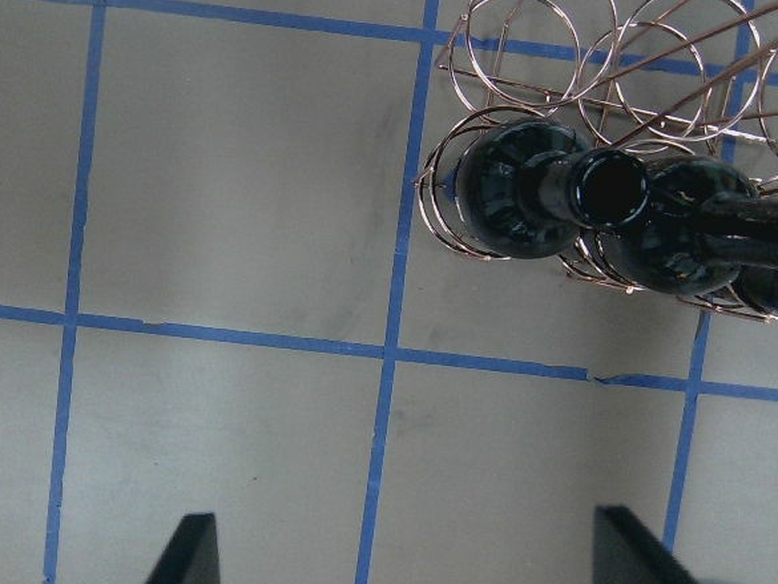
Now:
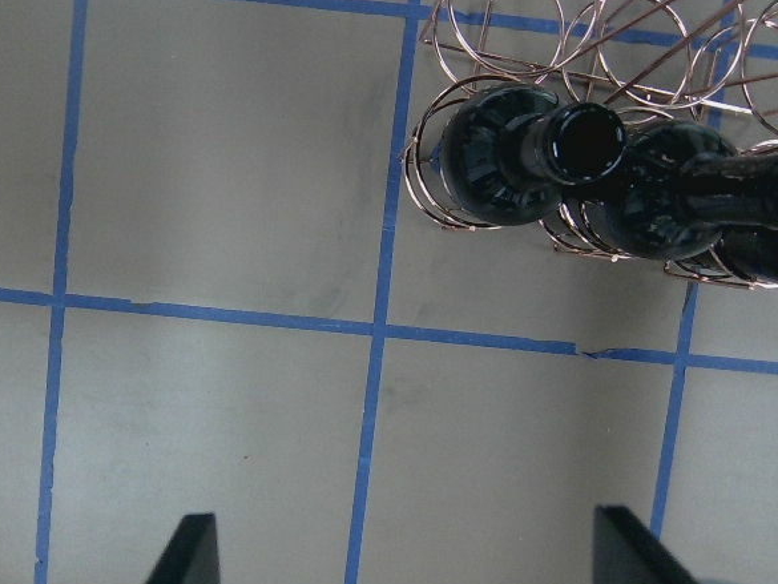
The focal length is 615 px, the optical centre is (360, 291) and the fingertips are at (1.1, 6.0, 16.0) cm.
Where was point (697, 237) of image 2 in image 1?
[714, 274]
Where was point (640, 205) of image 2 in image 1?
[657, 240]
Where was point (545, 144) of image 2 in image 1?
[568, 187]
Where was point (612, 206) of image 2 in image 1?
[629, 240]
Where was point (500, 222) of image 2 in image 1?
[516, 255]
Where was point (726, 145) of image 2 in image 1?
[743, 181]
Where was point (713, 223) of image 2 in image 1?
[731, 263]
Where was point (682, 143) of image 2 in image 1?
[701, 180]
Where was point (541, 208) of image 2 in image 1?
[558, 243]
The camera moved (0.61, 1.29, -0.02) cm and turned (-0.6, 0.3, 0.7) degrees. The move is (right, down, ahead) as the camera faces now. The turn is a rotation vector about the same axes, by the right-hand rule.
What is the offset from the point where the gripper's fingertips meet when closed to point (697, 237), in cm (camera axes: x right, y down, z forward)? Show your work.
Same point in image 1: (714, 274)
Lens distortion: small
Without the rotation = (714, 274) rotated by (0.6, -0.3, -0.7) degrees = (710, 263)
Parallax in y = 263 - 237 = 26 px
Pixels from centre = 263 - 291 = -28 px
Depth = (focal length × move down - pixels from centre × move ahead) / parallax = (615 × 1.29 - (-28) × (-0.02)) / 26 = (793.35 - 0.56) / 26 = 792.79 / 26 = 30.5 cm
Right of the camera = (x - centre x) × depth / focal length = (697 - 360) × 30.5 / 615 = 16.7 cm
Down from the camera = (y - centre y) × depth / focal length = (237 - 291) × 30.5 / 615 = -2.7 cm
Offset = (right, down, depth) - fingertips = (16.7, -2.7, 30.5) - (1.1, 6.0, 16.0) = (15.6, -8.7, 14.5) cm
Would the fingertips close on that exact spot? no
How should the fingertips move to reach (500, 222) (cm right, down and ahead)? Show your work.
Same point in image 1: (516, 255)
Lens distortion: small
Without the rotation = (516, 255) rotated by (0.6, -0.3, -0.7) degrees = (512, 247)
Parallax in y = 247 - 222 = 25 px
Pixels from centre = 247 - 291 = -44 px
Depth = (focal length × move down - pixels from centre × move ahead) / parallax = (615 × 1.29 - (-44) × (-0.02)) / 25 = (793.35 - 0.88) / 25 = 792.47 / 25 = 31.7 cm
Right of the camera = (x - centre x) × depth / focal length = (500 - 360) × 31.7 / 615 = 7.2 cm
Down from the camera = (y - centre y) × depth / focal length = (222 - 291) × 31.7 / 615 = -3.6 cm
Offset = (right, down, depth) - fingertips = (7.2, -3.6, 31.7) - (1.1, 6.0, 16.0) = (6.1, -9.6, 15.7) cm
Would the fingertips close on that exact spot? no
